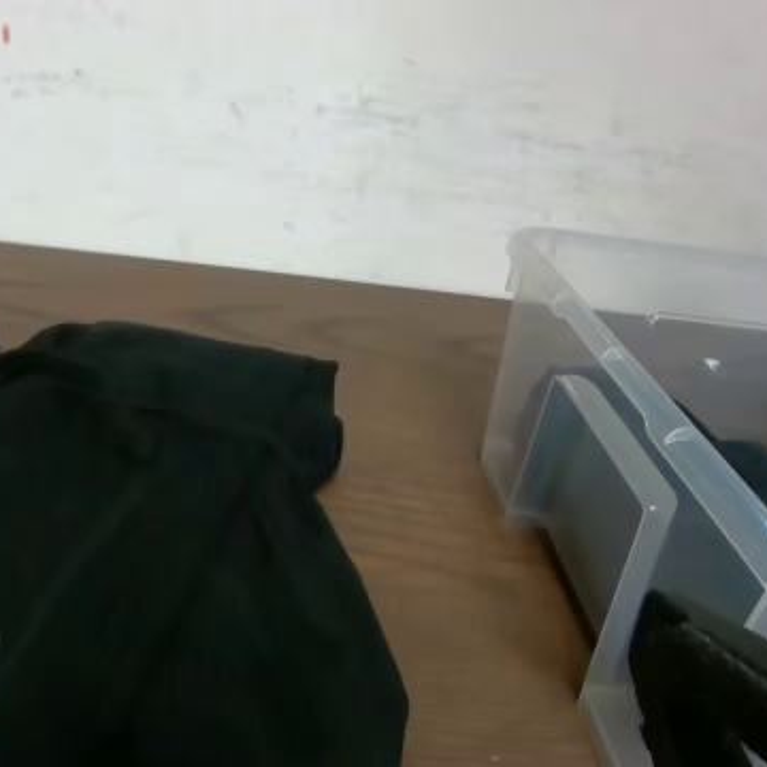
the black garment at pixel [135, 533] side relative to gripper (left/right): left
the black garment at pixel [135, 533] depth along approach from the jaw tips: 5.3 inches
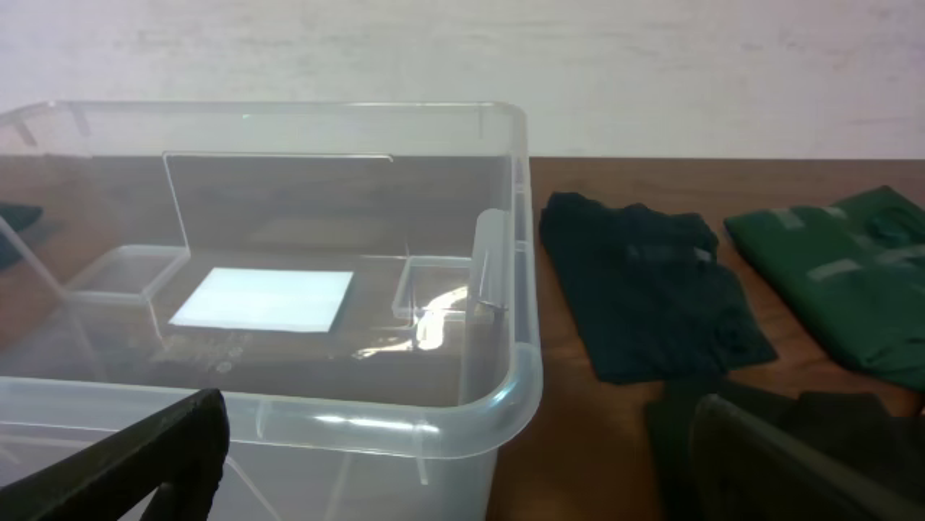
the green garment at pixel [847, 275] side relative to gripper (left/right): right
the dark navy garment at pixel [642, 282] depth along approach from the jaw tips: 9.1 inches
